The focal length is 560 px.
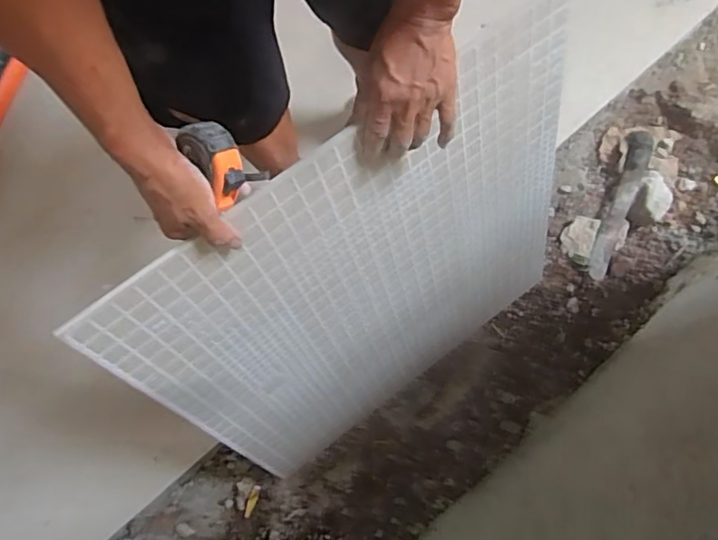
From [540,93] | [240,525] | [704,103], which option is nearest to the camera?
[540,93]

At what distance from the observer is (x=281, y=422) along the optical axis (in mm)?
801

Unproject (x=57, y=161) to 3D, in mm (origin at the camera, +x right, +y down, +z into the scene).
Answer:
(-582, -209, 1081)

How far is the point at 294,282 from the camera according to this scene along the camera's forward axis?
610 millimetres

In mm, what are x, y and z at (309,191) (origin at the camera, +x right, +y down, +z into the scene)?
(-47, -75, 537)

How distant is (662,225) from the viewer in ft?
3.757

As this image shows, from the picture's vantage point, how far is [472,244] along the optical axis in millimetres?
798

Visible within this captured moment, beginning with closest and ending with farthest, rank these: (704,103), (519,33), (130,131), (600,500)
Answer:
(130,131) → (600,500) → (519,33) → (704,103)

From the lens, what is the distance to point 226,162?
463mm

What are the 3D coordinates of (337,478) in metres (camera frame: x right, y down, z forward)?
(-0.036, 0.348, 0.923)

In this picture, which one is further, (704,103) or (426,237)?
(704,103)

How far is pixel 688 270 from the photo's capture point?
1.052 metres

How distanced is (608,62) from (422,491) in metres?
0.920

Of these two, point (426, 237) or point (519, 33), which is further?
point (426, 237)

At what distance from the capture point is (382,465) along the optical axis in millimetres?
930

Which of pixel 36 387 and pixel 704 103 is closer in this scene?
pixel 36 387

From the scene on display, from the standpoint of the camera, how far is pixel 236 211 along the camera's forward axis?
496mm

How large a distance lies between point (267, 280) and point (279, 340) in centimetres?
10.8

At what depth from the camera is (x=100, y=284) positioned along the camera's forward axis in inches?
39.87

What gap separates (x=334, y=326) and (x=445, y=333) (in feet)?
0.909

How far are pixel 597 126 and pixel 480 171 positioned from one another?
1.973 ft

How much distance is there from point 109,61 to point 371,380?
2.055 ft

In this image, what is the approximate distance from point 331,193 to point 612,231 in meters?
0.719
